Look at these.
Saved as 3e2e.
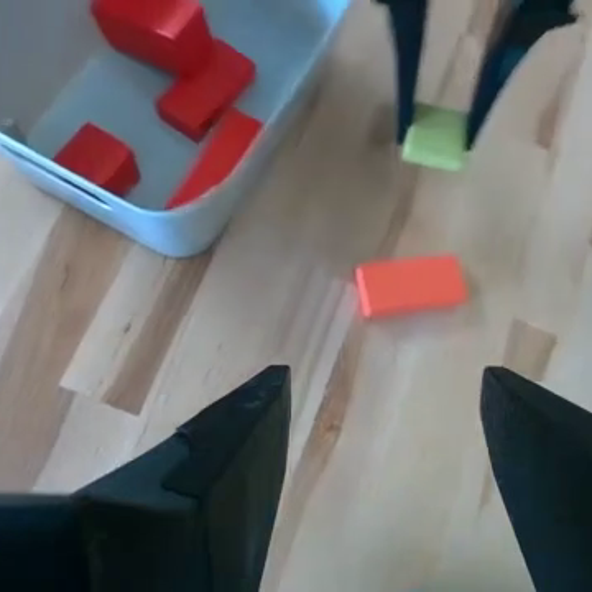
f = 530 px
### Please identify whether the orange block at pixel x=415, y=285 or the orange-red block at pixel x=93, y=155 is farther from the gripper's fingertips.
the orange-red block

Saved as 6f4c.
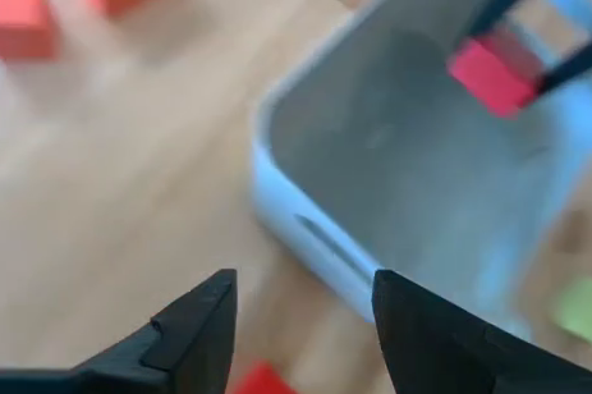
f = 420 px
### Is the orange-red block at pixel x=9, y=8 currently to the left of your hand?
yep

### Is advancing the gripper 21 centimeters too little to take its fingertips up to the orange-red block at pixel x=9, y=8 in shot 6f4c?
nope

